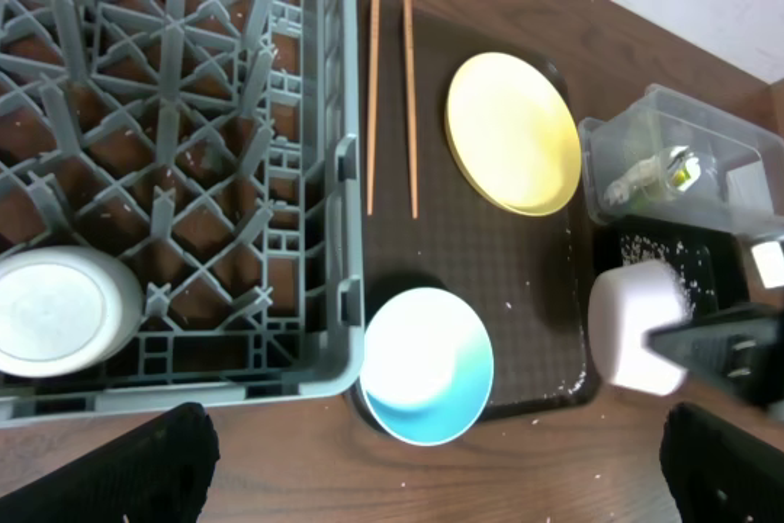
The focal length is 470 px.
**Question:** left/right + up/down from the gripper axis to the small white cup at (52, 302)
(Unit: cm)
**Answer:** Left by 17.0cm / down by 3.7cm

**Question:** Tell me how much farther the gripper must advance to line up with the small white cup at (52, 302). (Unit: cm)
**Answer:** 10.9cm

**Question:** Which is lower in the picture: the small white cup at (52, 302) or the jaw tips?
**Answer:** The jaw tips

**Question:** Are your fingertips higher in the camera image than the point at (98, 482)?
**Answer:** Yes

